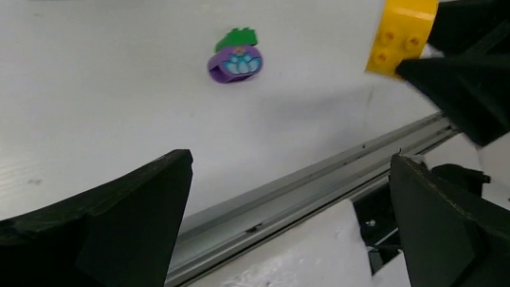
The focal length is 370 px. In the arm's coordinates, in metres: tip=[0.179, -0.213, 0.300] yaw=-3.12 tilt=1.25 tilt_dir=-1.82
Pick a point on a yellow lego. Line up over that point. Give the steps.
Yellow lego: pixel (409, 10)
Going straight down, the gripper lands at: (116, 197)
Gap right in the image ~ 0.082 m
Gap up in the image ~ 0.096 m
Image right, in the arm's axes = (cos(yaw), sin(yaw)) = (cos(-3.12), sin(-3.12)) = (-1.000, -0.022)
Image up, in the arm's axes = (-sin(yaw), cos(yaw)) = (0.022, -1.000)
Move = gap right * image right + gap up * image up = 0.082 * (-1.000, -0.022) + 0.096 * (0.022, -1.000) = (-0.080, -0.098) m
Goal = tip + move = (0.179, -0.213) + (-0.080, -0.098) = (0.099, -0.311) m
Length of the move = sqrt((-0.080)**2 + (-0.098)**2) = 0.127 m
Already lined up (within 0.02 m)? 0.127 >= 0.02, so no
